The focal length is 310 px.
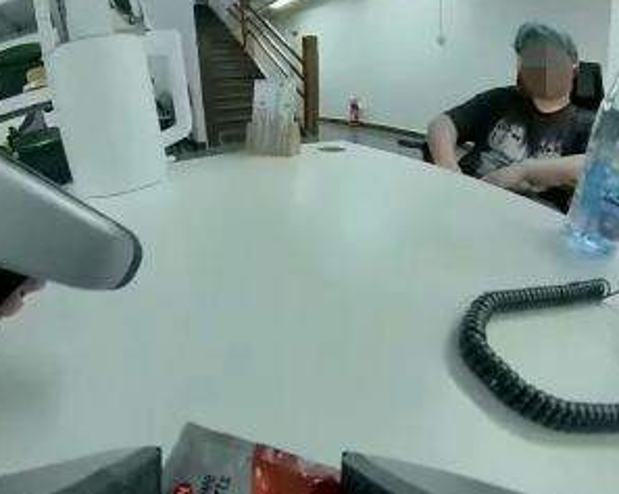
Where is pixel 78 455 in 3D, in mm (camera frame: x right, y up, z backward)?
(-93, -83, -88)

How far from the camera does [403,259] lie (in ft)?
0.807

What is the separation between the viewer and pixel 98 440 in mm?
96

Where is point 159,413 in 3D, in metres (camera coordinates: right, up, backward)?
(-0.064, -0.072, -0.113)

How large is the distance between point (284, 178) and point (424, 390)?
1.224 ft

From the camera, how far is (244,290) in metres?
0.201

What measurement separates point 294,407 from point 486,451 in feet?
0.270

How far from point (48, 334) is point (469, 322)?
252mm

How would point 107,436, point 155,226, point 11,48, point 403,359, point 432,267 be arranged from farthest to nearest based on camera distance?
point 11,48, point 155,226, point 432,267, point 403,359, point 107,436

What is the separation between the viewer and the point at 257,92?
0.599 metres

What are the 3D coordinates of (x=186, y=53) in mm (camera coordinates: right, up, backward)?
(-1274, 2216, -3158)

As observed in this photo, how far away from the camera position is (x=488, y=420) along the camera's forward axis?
0.390 feet

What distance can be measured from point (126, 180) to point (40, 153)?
1.202 metres

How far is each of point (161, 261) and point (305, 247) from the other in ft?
0.388

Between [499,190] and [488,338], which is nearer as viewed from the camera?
[488,338]

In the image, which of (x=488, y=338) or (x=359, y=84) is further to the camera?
(x=359, y=84)

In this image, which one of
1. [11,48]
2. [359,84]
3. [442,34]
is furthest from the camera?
[359,84]

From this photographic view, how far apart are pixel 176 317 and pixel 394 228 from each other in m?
0.213

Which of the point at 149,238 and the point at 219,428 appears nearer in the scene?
the point at 219,428

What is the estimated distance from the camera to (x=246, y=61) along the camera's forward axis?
464.8cm

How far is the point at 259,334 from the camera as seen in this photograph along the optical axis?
0.163 m

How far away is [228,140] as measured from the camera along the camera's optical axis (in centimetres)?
380.7

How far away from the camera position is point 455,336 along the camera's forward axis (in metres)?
0.167
